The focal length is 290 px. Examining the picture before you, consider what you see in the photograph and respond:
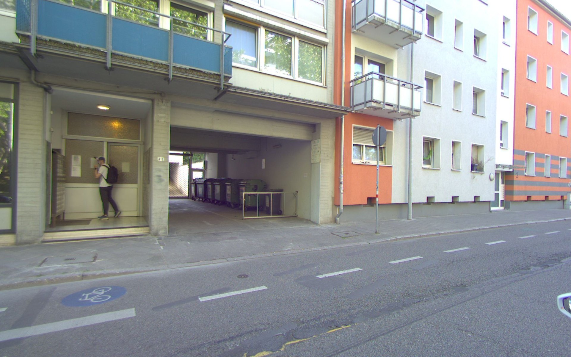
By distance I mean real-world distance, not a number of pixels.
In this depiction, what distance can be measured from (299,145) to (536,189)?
16.9m

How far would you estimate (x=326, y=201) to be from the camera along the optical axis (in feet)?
33.5

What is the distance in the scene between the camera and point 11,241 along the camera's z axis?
6106mm

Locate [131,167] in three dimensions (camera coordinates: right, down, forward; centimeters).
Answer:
(-503, -41, 941)

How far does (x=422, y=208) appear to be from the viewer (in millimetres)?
13001

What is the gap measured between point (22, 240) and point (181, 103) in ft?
15.3

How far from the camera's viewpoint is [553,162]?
1979cm

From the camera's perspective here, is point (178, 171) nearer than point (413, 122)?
No

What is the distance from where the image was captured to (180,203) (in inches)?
598

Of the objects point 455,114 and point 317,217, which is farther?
point 455,114

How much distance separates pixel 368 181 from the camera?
11023mm

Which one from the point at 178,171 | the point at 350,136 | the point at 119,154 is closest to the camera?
the point at 119,154

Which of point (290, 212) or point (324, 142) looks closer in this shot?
point (324, 142)

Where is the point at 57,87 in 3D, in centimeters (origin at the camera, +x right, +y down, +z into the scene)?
(-519, -202, 661)

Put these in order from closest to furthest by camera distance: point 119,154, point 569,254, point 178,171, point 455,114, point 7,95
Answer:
point 7,95, point 569,254, point 119,154, point 455,114, point 178,171

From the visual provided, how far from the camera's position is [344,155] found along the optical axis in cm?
1040

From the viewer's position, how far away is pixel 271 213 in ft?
38.1

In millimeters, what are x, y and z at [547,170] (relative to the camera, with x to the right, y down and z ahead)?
(17155, -676, 19313)

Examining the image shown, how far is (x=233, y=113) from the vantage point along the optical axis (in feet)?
29.8

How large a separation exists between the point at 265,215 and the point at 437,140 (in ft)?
27.7

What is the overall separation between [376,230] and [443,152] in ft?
22.5

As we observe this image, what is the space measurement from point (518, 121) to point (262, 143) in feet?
49.6

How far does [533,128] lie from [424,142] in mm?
10155
